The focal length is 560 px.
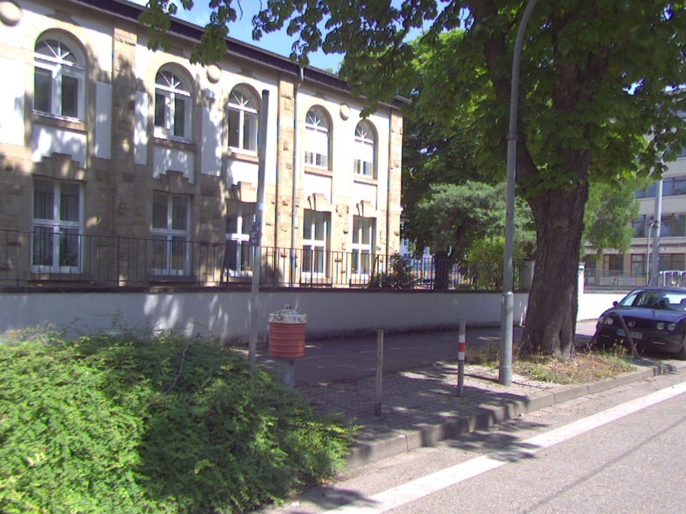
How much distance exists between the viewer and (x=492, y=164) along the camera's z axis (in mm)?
10144

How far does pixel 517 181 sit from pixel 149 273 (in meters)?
10.4

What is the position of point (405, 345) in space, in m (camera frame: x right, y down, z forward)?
(1.17, 1.64, 10.77)

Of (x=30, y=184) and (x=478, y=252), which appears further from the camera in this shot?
(x=478, y=252)

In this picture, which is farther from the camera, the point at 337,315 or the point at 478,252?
the point at 478,252

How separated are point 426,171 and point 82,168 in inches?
756

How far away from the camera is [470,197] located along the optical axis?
26.4m

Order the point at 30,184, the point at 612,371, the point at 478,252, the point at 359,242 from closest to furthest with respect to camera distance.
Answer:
the point at 612,371 < the point at 30,184 < the point at 478,252 < the point at 359,242

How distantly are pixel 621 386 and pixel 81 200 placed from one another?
12422 mm

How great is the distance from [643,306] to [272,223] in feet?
34.2

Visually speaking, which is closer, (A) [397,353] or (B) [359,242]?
(A) [397,353]

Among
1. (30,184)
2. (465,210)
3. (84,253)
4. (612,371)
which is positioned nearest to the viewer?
(612,371)

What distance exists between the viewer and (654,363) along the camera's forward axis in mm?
10151

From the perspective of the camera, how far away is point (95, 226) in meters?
13.9

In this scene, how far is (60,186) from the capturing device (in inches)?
548

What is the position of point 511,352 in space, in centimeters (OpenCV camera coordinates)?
(270, 150, 928)

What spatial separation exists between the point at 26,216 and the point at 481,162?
33.6 ft

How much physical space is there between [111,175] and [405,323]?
27.2ft

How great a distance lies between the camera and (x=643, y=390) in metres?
8.36

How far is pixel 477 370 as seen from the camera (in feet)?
27.4

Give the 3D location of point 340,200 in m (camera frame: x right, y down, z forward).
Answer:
(-0.12, -1.93, 20.18)

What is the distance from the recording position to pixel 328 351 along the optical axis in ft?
31.6

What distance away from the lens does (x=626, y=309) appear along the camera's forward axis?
1273cm
